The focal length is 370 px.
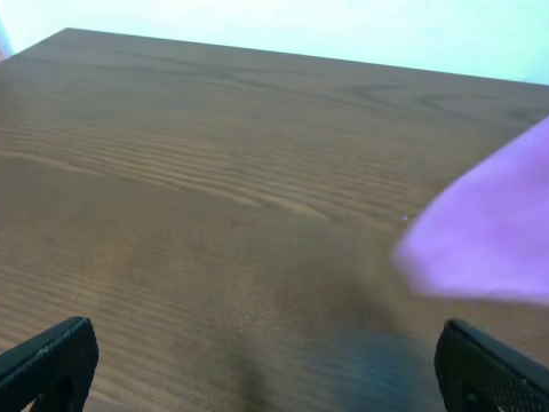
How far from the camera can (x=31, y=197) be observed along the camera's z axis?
1.089 feet

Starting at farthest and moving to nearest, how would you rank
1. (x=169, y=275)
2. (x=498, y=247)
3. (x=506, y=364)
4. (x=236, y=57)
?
(x=236, y=57)
(x=498, y=247)
(x=169, y=275)
(x=506, y=364)

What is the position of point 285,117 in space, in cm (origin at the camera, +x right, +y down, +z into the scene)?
(1.3, -10.6, 44.7)

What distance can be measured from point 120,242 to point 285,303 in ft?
0.47

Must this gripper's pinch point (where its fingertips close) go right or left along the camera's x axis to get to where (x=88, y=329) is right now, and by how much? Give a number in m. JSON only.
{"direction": "left", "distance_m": 0.044}

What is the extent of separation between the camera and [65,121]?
42.7cm

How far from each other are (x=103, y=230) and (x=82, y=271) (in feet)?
0.14

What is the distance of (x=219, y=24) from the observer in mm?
603

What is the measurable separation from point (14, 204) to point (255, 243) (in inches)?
8.76

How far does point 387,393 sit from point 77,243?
252 millimetres

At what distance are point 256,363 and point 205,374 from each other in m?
0.03

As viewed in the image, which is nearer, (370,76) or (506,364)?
(506,364)

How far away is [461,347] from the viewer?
0.09 m

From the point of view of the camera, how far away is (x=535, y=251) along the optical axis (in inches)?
12.06

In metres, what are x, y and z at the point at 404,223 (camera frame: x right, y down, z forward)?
(0.112, 0.015, 0.324)

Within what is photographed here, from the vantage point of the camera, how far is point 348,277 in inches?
11.06

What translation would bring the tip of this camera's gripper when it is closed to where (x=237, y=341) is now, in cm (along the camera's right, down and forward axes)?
(-2.1, 5.5, 14.6)

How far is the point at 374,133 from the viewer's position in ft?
1.40

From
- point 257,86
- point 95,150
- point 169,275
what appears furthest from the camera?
point 257,86

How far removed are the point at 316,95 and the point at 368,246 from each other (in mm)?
256

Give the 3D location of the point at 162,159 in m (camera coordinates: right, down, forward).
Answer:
(-0.115, -0.048, 0.379)

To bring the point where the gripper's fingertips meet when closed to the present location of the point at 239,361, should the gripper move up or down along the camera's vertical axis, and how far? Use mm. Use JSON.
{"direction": "down", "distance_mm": 63}

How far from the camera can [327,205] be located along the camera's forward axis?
0.34 metres

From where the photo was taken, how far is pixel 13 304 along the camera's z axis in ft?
0.83

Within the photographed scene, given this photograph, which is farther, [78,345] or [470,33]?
[470,33]

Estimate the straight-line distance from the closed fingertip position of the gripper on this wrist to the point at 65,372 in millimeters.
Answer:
45
